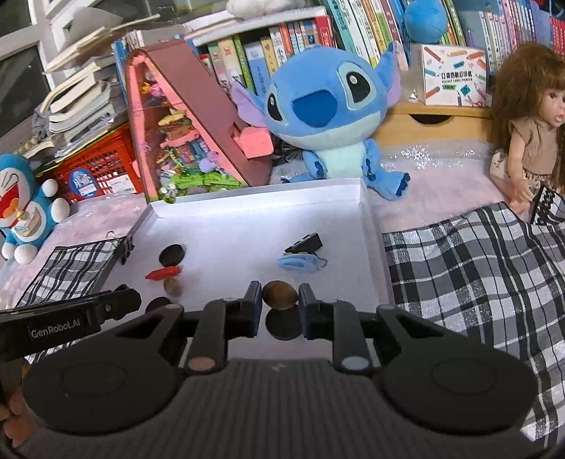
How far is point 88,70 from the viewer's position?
0.286 metres

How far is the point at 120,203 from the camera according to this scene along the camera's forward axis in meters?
0.432

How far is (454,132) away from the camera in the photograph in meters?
0.322

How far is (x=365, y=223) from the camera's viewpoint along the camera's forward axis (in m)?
0.271

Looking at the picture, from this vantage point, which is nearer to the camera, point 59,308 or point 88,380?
point 88,380

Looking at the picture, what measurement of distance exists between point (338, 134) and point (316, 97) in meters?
0.047

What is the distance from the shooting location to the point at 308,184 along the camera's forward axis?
1.002 ft

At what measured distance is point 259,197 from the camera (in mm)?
317

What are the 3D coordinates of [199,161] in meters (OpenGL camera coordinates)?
(-0.104, 0.083, -0.325)

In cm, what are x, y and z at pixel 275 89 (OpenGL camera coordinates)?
(-0.4, 14.7, -26.1)

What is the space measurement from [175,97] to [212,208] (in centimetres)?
14.7

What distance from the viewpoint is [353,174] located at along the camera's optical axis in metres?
0.297

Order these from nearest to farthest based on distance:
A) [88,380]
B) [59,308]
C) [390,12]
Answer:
[88,380], [59,308], [390,12]

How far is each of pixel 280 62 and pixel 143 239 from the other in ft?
1.064

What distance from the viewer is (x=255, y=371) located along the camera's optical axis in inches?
2.13

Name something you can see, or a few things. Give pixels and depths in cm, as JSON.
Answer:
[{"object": "black disc", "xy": [283, 326], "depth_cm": 20.3}, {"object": "light blue clip", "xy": [298, 262], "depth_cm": 24.4}, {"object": "black binder clip", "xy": [305, 243], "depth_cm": 25.7}]

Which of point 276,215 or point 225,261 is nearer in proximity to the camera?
point 225,261

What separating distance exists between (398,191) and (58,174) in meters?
0.663
